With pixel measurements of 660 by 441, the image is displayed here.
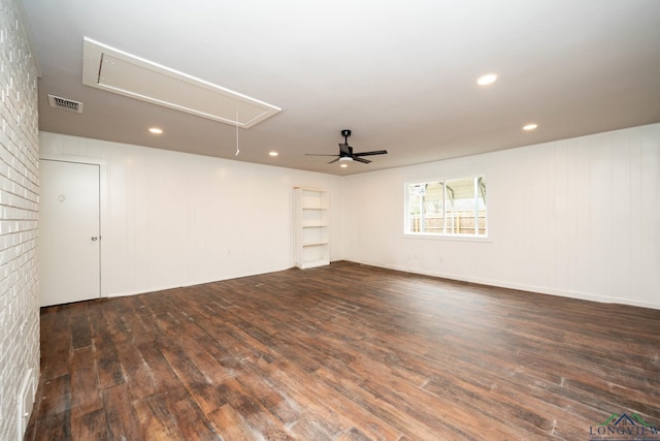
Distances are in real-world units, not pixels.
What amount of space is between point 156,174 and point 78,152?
3.48ft

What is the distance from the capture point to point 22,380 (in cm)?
165

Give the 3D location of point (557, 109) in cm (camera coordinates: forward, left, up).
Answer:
(312, -266, 129)

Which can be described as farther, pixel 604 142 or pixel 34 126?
pixel 604 142

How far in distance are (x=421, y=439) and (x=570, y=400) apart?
4.05 ft

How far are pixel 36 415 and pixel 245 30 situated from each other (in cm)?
295

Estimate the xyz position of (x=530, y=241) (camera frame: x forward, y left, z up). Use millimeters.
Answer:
(4762, -3578, -368)

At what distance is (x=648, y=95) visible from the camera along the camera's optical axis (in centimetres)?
279

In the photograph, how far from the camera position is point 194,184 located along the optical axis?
5332 millimetres

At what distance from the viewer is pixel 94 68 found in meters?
2.19

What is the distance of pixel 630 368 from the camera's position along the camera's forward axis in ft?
7.60

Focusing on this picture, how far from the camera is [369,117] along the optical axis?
3279 mm

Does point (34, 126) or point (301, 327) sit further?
point (301, 327)

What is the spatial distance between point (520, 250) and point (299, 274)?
14.6 ft

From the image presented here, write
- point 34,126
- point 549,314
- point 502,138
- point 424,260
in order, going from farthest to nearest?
point 424,260, point 502,138, point 549,314, point 34,126

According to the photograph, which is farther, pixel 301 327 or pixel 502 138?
pixel 502 138

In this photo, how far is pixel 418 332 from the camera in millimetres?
3076

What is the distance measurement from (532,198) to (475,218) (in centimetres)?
104

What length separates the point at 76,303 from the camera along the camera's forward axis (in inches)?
164

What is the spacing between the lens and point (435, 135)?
13.5 feet

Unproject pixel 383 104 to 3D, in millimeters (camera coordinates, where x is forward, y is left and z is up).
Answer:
(2932, -583, 1268)

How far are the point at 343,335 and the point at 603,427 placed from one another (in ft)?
6.77

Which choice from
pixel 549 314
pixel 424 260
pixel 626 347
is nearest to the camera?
pixel 626 347
